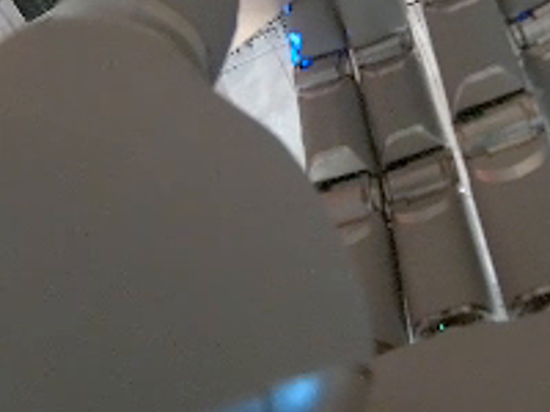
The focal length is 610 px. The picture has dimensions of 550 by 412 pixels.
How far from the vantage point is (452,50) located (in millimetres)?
120

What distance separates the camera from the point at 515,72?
0.113 meters

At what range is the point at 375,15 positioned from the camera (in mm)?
134

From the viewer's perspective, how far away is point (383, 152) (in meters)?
0.128

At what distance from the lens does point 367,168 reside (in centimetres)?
13.0

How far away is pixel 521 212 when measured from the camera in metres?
0.106

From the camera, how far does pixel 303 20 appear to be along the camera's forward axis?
0.142 meters

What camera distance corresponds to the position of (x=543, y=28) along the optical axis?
120 millimetres
